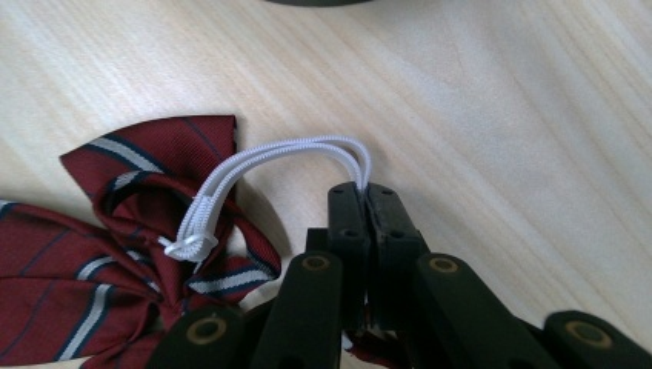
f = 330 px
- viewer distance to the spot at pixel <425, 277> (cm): 6.6
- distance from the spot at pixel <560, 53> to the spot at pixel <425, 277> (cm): 8.7
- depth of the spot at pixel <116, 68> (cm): 11.3
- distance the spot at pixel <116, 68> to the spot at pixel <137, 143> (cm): 2.8
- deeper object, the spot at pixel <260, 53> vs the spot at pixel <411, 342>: spot at pixel <260, 53>
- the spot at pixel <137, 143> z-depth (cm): 10.8
